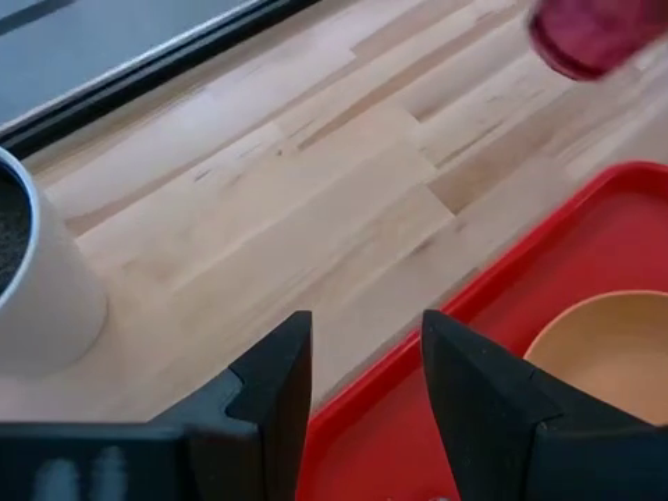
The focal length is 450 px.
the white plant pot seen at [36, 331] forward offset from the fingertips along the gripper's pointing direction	12.6 centimetres
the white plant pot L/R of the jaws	left
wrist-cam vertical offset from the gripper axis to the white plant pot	down 7.2 centimetres
